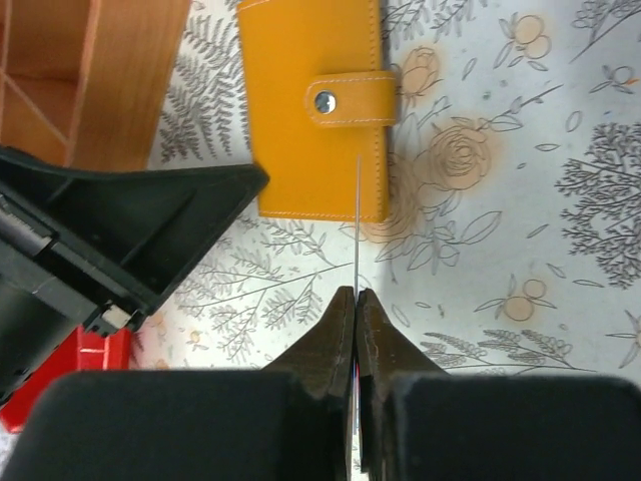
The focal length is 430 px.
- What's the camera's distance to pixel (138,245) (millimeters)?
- 198 millimeters.
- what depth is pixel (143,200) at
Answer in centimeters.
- 20.2 centimeters.
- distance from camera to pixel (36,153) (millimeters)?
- 329 millimeters.
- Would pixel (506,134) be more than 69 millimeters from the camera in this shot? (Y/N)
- Y.
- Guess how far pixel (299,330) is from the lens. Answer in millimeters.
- 247 millimeters.
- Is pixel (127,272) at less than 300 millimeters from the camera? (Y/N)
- Y.
